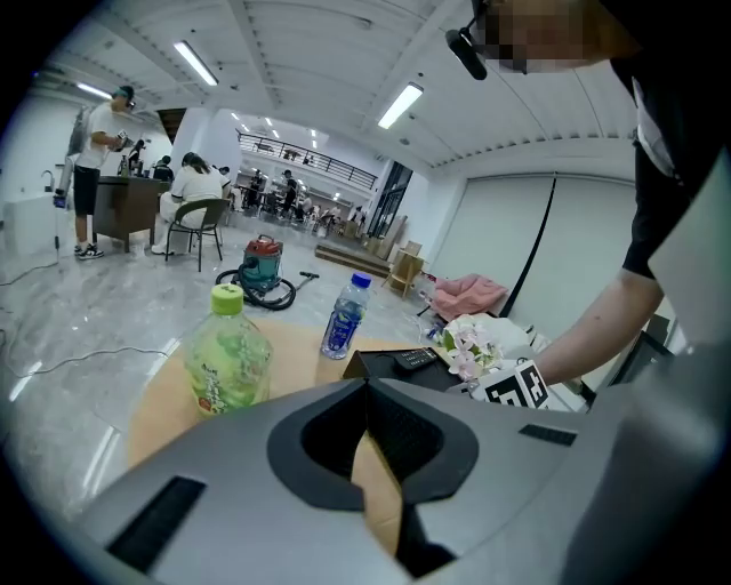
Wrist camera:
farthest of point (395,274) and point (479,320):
Point (395,274).
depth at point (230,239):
233 centimetres.
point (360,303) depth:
36 centimetres.
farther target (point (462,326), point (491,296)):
Point (491,296).
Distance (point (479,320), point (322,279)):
194 centimetres.
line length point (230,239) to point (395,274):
282 centimetres.
